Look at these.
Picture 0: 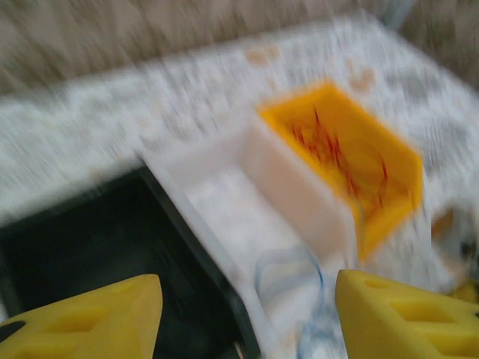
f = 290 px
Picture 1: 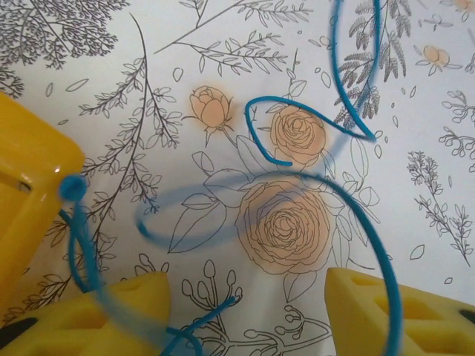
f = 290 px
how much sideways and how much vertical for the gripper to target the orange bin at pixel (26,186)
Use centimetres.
left by 5.0; up by 4.2
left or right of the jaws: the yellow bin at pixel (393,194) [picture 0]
right
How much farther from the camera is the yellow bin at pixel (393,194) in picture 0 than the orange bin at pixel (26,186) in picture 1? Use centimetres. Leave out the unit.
27.2
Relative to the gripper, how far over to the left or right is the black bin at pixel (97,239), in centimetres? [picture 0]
left by 13.8
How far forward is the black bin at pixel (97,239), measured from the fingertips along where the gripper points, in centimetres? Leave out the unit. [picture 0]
15.0
